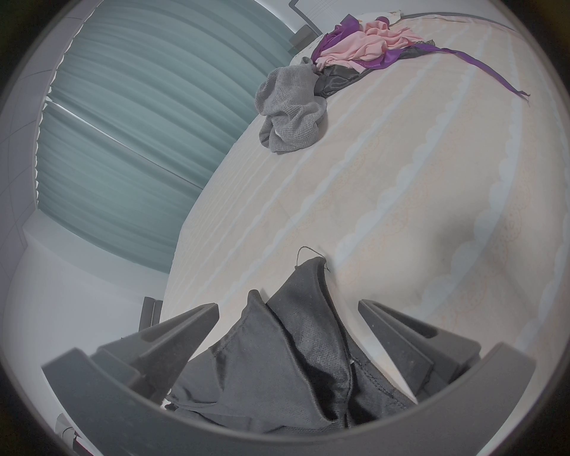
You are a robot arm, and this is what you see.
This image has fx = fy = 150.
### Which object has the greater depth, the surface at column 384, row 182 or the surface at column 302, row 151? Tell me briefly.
I'd go with the surface at column 302, row 151.

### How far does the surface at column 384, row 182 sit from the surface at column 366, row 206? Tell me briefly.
Somewhere around 2.9 centimeters.

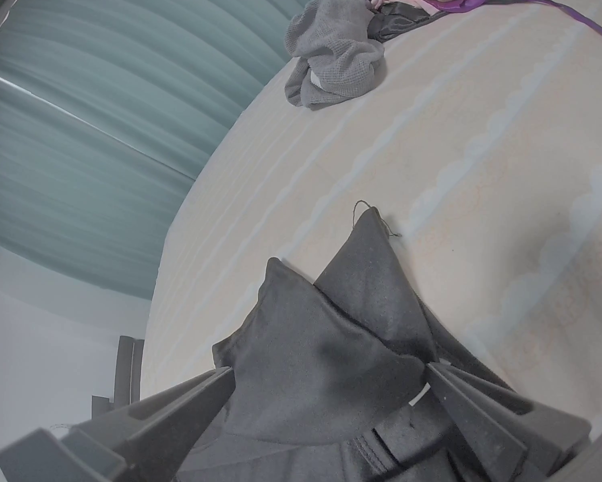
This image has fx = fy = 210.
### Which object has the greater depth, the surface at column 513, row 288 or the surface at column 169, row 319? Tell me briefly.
I'd go with the surface at column 169, row 319.

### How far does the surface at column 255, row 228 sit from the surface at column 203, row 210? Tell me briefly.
Somewhere around 39.8 centimeters.

